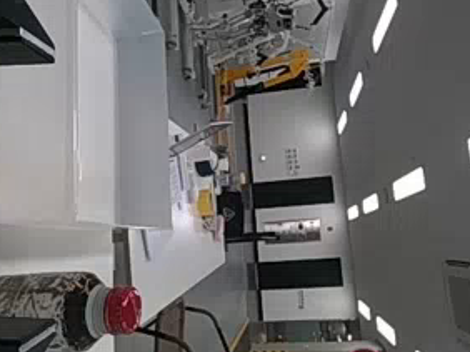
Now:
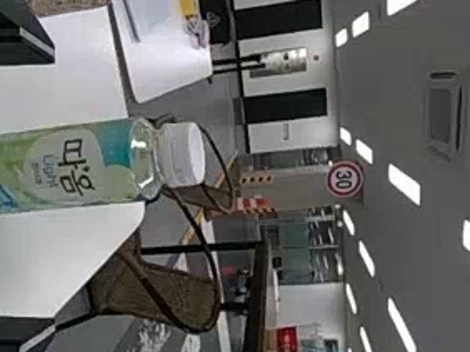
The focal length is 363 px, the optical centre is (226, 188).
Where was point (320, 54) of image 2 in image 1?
[334, 225]
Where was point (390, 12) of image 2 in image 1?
[397, 198]
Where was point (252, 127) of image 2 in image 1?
[266, 293]
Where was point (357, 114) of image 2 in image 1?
[373, 292]
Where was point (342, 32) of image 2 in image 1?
[353, 208]
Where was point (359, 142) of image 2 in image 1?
[379, 319]
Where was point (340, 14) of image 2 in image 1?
[351, 192]
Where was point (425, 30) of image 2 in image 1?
[434, 218]
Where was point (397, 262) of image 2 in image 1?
out of view
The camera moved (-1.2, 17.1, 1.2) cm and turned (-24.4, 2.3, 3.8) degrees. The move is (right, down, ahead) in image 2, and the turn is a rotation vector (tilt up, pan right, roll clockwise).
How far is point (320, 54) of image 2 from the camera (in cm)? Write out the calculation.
In image 1: (334, 225)
Lens distortion: small
Corrected for the turn = (334, 225) rotated by (24.4, -2.3, -3.8) degrees = (320, 59)
Parallax in y = 59 - 54 = 5 px, too small to triangulate
Depth by eye ≈ 892.9 cm
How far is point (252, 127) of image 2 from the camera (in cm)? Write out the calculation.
In image 1: (266, 293)
Lens distortion: small
Corrected for the turn = (266, 293) rotated by (24.4, -2.3, -3.8) degrees = (252, 133)
Parallax in y = 133 - 127 = 6 px, too small to triangulate
Depth by eye ≈ 961.5 cm
